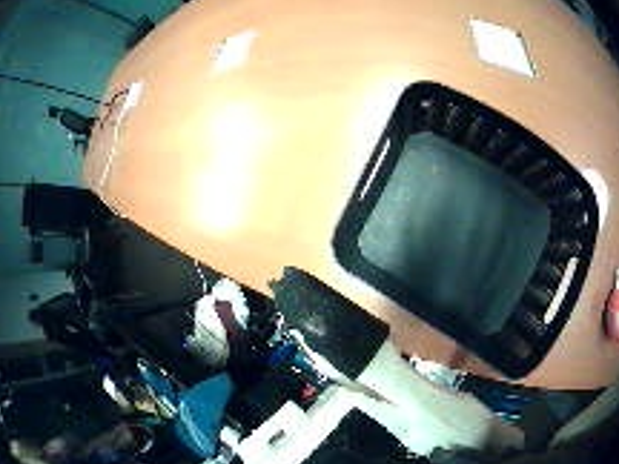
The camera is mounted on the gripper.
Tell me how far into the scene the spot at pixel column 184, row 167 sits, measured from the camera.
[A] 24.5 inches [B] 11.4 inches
A
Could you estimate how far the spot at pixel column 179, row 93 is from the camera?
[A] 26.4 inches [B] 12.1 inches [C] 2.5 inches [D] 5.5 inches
A
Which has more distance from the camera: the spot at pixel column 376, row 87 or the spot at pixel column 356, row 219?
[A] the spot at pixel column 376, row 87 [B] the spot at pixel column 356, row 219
A
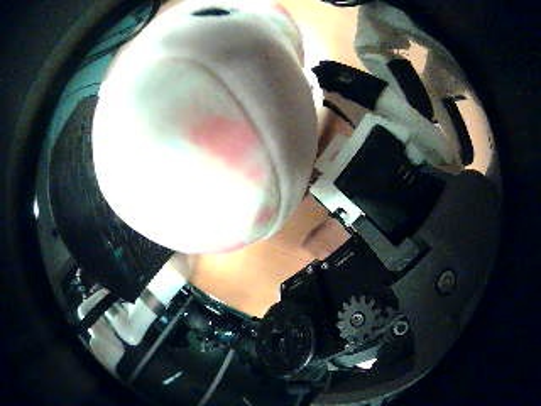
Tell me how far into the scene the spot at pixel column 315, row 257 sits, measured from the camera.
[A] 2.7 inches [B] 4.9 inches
B
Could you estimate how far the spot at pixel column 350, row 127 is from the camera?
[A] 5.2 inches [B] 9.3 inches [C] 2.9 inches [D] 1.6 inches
C
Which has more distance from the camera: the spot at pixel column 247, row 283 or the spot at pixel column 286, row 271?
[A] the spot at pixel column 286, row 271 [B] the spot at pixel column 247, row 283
B
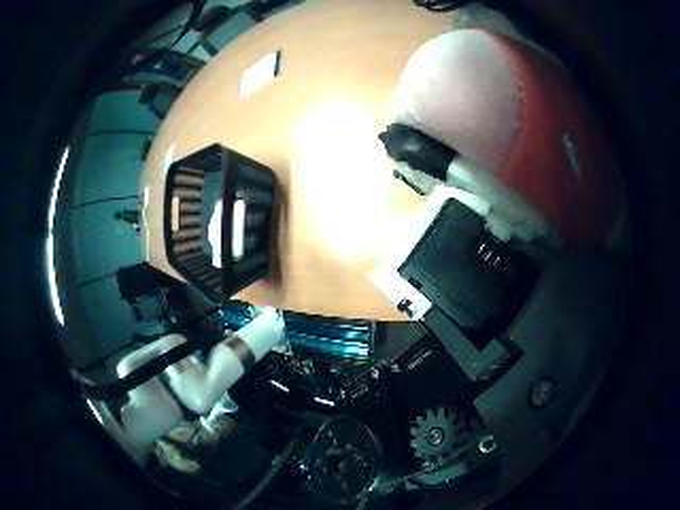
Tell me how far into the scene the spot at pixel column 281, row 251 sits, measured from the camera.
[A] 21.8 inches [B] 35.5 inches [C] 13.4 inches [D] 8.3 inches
C
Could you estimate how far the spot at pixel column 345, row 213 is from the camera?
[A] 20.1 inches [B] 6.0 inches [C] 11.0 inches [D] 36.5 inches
C
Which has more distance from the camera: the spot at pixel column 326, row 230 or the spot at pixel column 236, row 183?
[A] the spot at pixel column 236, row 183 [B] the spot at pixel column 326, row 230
B
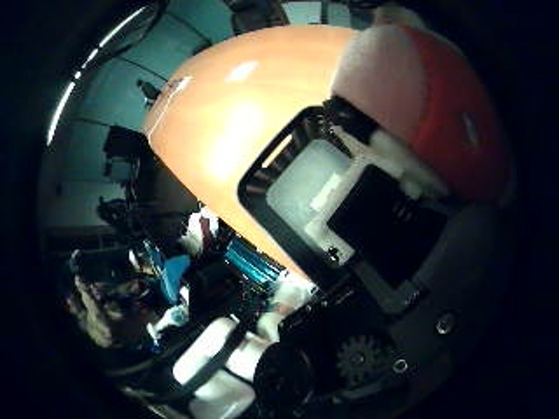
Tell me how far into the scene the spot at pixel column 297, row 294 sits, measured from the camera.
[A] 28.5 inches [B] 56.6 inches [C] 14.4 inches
C
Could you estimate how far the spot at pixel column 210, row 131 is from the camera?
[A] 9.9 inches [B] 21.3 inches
B
